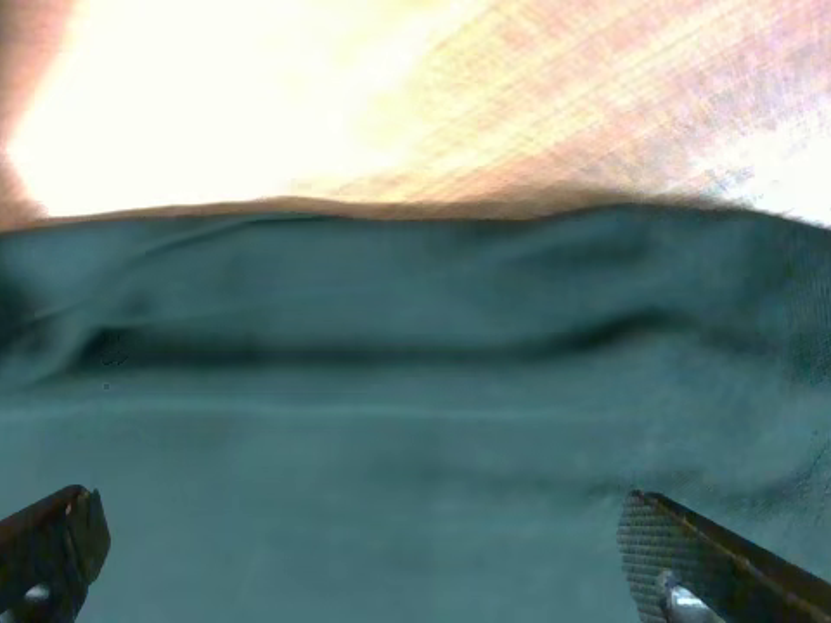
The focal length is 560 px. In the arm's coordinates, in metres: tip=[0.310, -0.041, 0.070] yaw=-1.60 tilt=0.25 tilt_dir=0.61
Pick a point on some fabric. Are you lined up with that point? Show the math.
Fabric: pixel (364, 405)
Spot straight below the gripper: (403, 364)
Gap right in the image ≈ -0.012 m
Gap up in the image ≈ -0.014 m
Image right, in the arm's axes = (cos(yaw), sin(yaw)) = (cos(-1.60), sin(-1.60)) = (-0.029, -1.000)
Image up, in the arm's axes = (-sin(yaw), cos(yaw)) = (1.000, -0.029)
Move = gap right * image right + gap up * image up = -0.012 * (-0.029, -1.000) + (-0.014) * (1.000, -0.029) = (-0.014, 0.012) m
Goal = tip + move = (0.310, -0.041) + (-0.014, 0.012) = (0.296, -0.029) m
Length of the move = sqrt((-0.014)^2 + 0.012^2) = 0.018 m
Lined up (within 0.02 m)? 0.018 < 0.02, so yes
